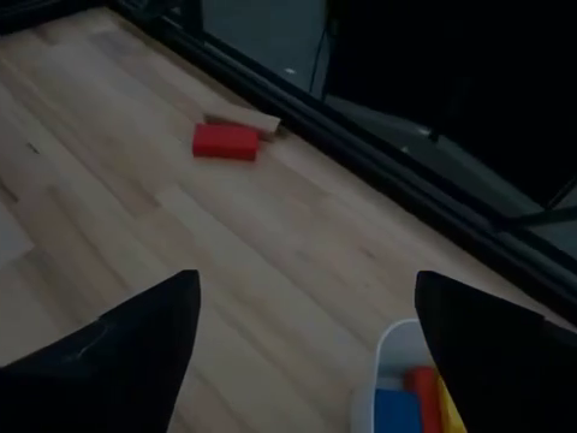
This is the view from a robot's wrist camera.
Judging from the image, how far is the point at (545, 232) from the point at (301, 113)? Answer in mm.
1525
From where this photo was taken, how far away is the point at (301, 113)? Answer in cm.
40.8
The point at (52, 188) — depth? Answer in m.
0.330
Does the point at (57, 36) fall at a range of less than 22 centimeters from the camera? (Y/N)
N.
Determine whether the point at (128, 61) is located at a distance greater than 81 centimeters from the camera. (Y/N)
N.
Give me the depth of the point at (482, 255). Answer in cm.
33.8
